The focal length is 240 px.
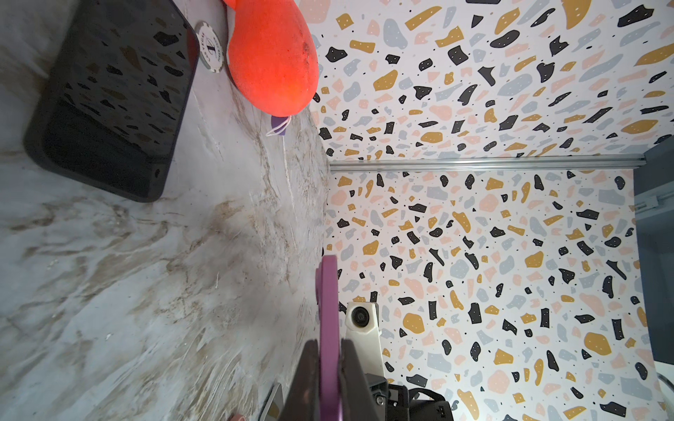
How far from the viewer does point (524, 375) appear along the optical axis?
26.50 inches

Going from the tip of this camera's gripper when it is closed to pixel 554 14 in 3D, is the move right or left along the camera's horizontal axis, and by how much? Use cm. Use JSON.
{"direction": "right", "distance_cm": 36.8}

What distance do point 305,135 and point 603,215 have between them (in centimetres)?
91.8

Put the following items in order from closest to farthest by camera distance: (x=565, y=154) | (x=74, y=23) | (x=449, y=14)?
(x=74, y=23) → (x=449, y=14) → (x=565, y=154)

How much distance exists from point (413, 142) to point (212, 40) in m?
0.619

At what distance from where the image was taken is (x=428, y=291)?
754mm

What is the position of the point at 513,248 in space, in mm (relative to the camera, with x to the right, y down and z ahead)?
(572, 80, 747)

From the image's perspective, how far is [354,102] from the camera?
0.603 m

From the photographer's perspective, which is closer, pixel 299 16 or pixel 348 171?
pixel 299 16

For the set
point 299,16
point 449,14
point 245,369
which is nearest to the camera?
point 299,16

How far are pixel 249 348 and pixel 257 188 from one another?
0.712 ft

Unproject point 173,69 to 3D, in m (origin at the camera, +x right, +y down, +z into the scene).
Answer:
(-0.133, -0.119, 0.199)

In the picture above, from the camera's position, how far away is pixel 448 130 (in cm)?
67.4

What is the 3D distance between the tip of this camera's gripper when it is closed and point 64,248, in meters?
0.166

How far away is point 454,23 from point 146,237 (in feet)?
1.786

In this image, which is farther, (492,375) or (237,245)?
(492,375)

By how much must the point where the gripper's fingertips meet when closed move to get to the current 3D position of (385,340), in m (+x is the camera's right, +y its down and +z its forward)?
(0.167, 0.294, 0.643)

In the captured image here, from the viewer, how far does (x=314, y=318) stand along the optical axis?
2.239ft

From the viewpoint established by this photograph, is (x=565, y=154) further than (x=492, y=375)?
Yes

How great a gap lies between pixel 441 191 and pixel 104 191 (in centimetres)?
84.3

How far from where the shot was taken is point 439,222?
79.3 cm

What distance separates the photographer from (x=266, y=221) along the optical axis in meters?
0.380

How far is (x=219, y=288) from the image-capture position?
0.275 metres

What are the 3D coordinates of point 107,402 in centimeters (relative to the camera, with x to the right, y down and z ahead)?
(-15.6, 11.7, 16.3)

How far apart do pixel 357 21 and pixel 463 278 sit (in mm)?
704

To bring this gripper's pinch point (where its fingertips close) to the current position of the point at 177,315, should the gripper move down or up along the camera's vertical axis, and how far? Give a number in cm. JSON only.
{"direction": "down", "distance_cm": 3.0}

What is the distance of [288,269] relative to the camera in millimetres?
480
